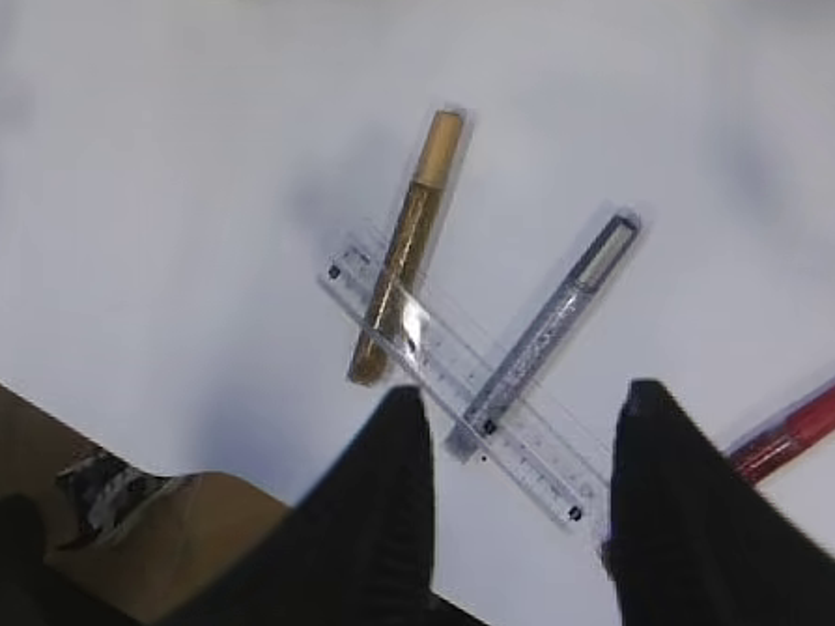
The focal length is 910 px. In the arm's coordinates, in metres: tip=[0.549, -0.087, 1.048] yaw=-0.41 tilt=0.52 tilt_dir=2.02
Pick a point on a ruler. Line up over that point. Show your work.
Ruler: at (467, 367)
Going straight down, the gripper lands at: (764, 223)
Error right in the picture ~ -0.126 m
Error up in the picture ~ -0.069 m
Picture right, in the arm's axes = (cos(yaw), sin(yaw)) = (cos(-0.41), sin(-0.41)) = (0.917, -0.399)
Picture up, in the arm's axes = (-sin(yaw), cos(yaw)) = (0.399, 0.917)
Move = error right * picture right + error up * picture up = -0.126 * (0.917, -0.399) + (-0.069) * (0.399, 0.917) = (-0.143, -0.013) m
Goal = tip + move = (0.549, -0.087) + (-0.143, -0.013) = (0.406, -0.100) m
Length of the move = sqrt((-0.143)**2 + (-0.013)**2) = 0.144 m
Lined up already (within 0.02 m)? 0.144 >= 0.02, so no
